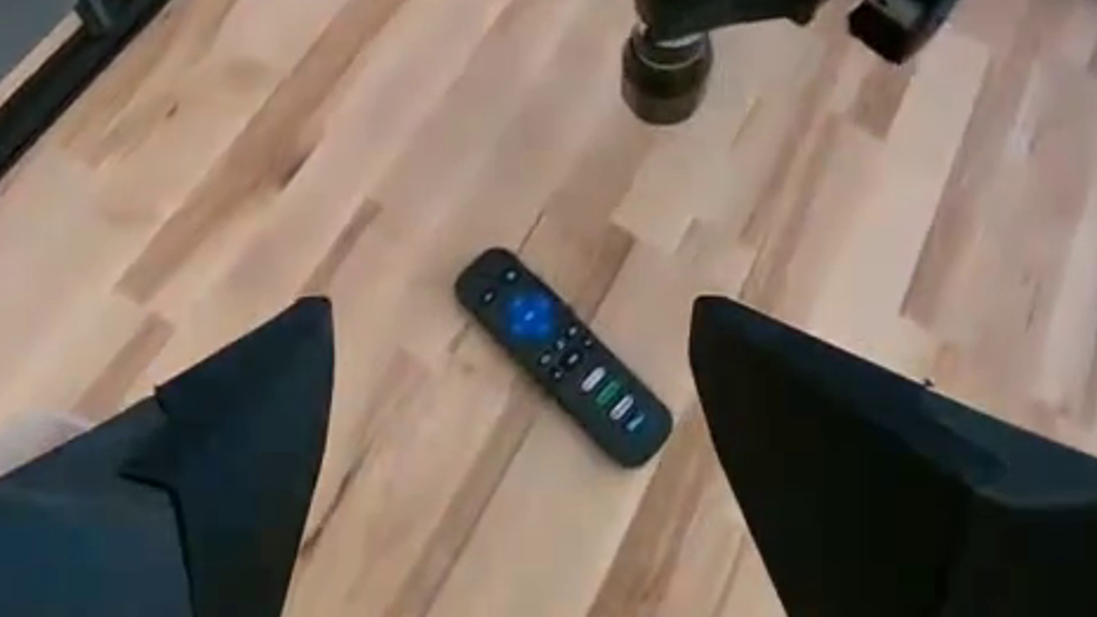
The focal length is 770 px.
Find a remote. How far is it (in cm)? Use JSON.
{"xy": [521, 312], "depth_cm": 43.5}
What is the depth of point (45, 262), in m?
0.43
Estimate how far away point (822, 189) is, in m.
0.49
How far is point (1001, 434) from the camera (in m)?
0.07
